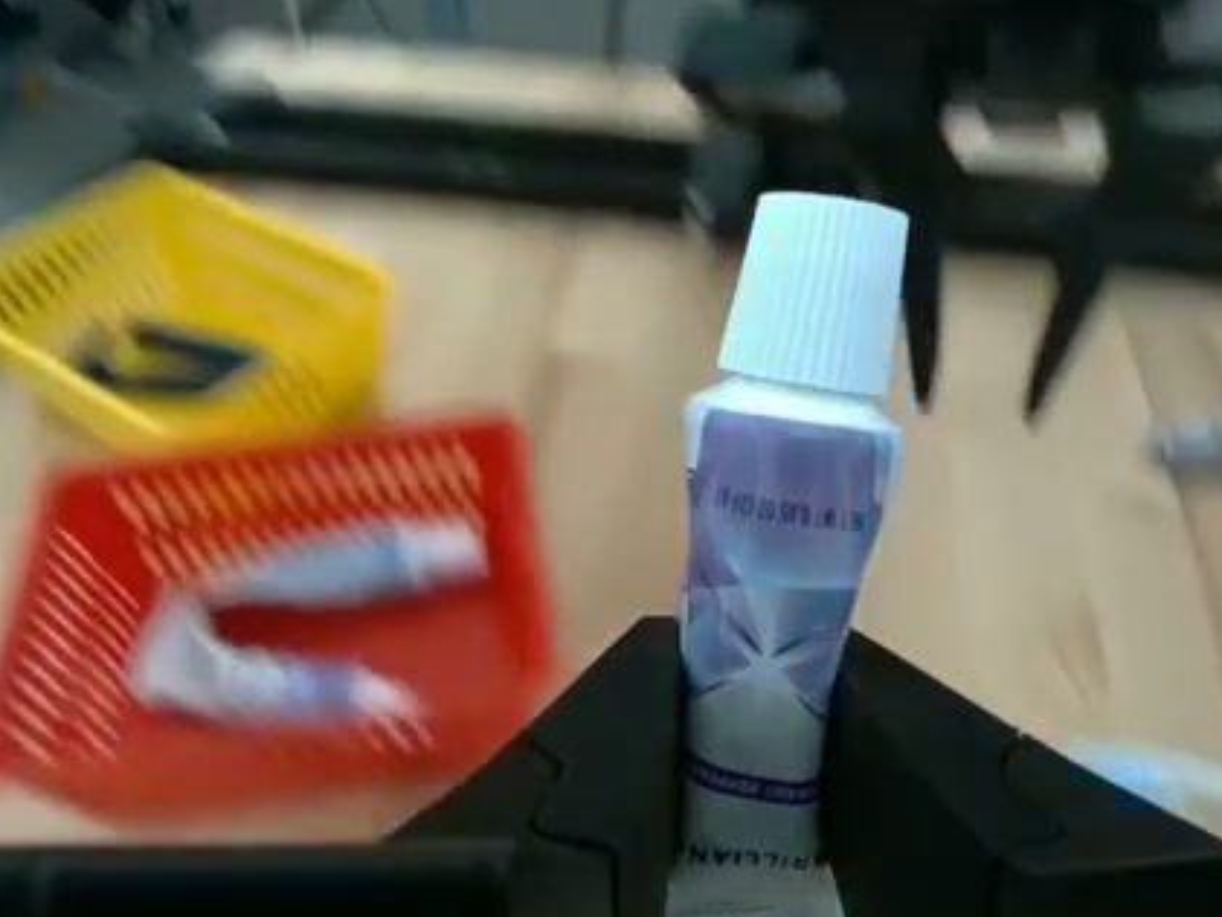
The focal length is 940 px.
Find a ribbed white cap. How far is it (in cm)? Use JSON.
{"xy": [817, 297], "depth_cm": 8.5}
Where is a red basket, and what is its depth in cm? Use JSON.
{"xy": [274, 619], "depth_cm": 32.2}
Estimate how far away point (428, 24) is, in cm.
251.0
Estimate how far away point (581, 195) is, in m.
0.51
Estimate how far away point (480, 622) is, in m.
0.33
